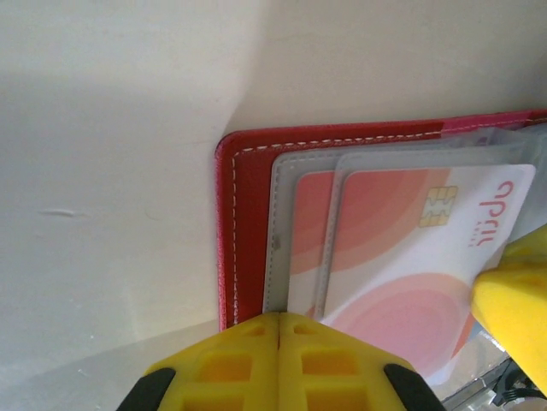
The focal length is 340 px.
the sleeved credit card at 402,248 z distance from camera = 0.09 m
distance camera to the spot at 61,91 = 0.05 m
the sleeved credit card at 402,248 to the spot at 464,142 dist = 0.03 m
the spot at 162,181 depth from viewpoint = 0.06 m
